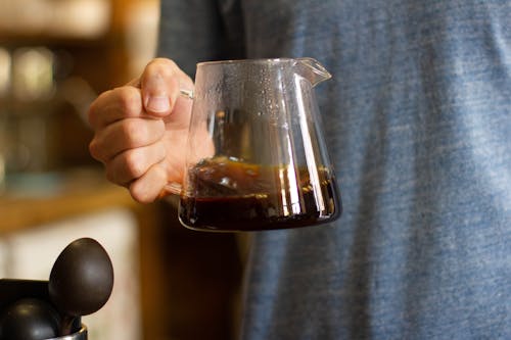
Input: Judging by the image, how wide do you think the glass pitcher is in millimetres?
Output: about 115 mm
